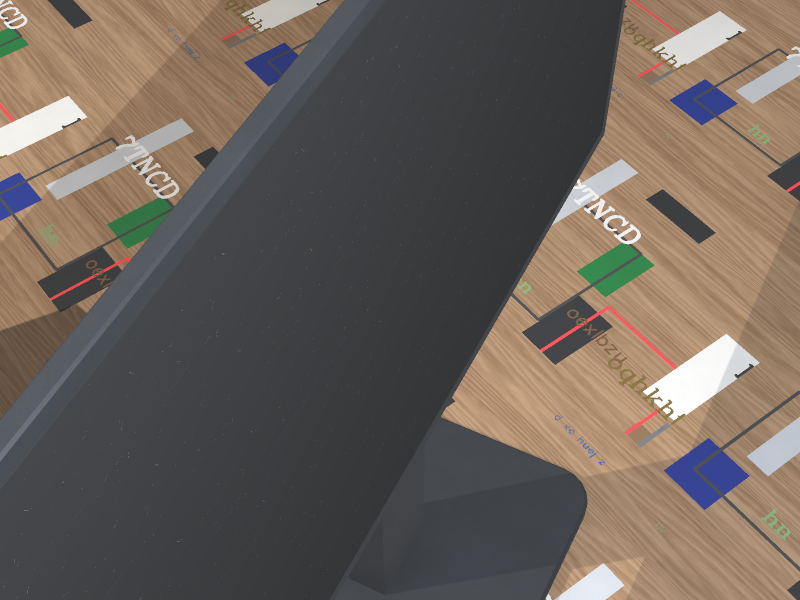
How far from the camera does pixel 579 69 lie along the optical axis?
772 millimetres

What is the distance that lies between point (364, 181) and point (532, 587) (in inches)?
16.40

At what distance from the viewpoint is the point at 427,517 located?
879 millimetres

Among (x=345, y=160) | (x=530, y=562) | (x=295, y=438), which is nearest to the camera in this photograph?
(x=345, y=160)

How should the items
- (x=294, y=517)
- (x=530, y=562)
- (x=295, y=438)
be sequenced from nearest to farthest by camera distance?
(x=295, y=438)
(x=294, y=517)
(x=530, y=562)

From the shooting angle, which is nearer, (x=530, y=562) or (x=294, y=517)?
(x=294, y=517)

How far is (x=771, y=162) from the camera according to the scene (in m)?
1.093

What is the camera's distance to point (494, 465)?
903 mm

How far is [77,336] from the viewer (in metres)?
0.365

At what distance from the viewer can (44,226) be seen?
1.052 metres

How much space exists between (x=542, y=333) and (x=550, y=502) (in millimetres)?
148

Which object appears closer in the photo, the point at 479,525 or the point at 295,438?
the point at 295,438

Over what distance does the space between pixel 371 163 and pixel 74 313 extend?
542 millimetres

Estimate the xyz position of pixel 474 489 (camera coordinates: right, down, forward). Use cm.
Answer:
(4.9, 12.6, 89.2)

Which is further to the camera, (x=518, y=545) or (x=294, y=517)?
(x=518, y=545)

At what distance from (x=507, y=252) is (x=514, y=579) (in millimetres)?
220

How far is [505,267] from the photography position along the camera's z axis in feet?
2.560

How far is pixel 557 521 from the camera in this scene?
0.877 meters

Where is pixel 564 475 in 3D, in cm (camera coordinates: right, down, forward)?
(11.0, 11.7, 89.8)

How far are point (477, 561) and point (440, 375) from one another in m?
0.182

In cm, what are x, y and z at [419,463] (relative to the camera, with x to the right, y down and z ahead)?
(1.2, 9.8, 80.3)

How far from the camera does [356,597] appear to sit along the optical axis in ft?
2.768

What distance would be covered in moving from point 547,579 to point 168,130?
0.505 m
